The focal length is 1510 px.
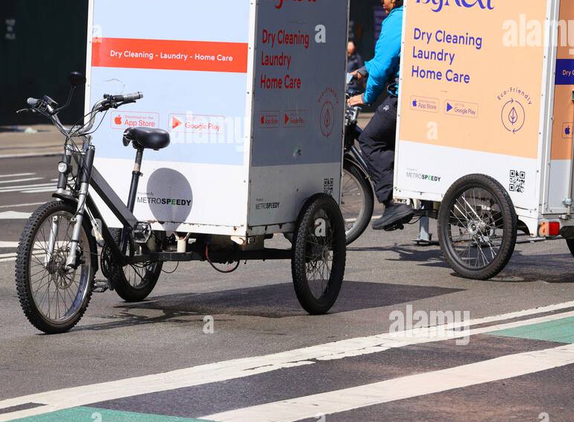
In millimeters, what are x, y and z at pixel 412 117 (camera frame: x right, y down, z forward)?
(1011, -754, 12207)

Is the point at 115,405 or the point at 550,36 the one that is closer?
the point at 115,405

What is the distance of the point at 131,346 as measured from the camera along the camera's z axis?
8828 millimetres

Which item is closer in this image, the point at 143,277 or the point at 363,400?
the point at 363,400

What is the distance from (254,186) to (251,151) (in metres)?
0.23

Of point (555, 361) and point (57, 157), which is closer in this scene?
point (555, 361)

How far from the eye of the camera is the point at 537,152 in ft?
37.1

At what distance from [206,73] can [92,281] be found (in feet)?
5.10

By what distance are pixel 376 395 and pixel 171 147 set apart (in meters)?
2.96

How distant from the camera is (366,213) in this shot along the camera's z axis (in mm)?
13074

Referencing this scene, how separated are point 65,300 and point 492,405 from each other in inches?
119

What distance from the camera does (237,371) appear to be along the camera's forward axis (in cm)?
809

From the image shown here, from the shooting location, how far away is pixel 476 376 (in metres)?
8.08

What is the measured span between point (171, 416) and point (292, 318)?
2.94m

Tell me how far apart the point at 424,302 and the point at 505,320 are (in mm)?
841

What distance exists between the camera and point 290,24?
9.99 m

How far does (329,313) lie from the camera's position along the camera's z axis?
10.1m

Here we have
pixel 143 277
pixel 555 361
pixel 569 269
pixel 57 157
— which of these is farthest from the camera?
pixel 57 157

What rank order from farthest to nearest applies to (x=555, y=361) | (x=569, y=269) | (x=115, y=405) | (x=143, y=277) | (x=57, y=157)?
(x=57, y=157) → (x=569, y=269) → (x=143, y=277) → (x=555, y=361) → (x=115, y=405)

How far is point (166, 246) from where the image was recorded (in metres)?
9.93

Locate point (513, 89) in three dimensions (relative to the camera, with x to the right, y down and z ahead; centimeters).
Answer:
(171, -92, 1149)

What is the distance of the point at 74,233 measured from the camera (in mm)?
9087

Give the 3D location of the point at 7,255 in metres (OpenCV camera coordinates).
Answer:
(-2.34, 0.37, 12.59)
